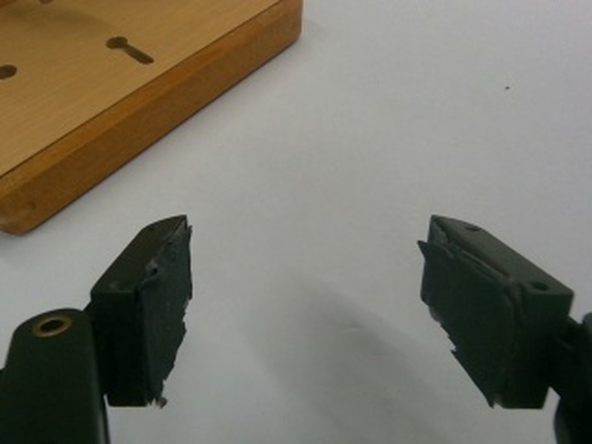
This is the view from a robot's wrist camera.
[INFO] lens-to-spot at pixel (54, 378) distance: 5 centimeters
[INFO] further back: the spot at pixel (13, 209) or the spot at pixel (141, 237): The spot at pixel (13, 209)
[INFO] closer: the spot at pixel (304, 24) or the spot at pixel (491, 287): The spot at pixel (491, 287)
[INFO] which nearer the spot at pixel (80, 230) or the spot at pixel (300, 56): The spot at pixel (80, 230)
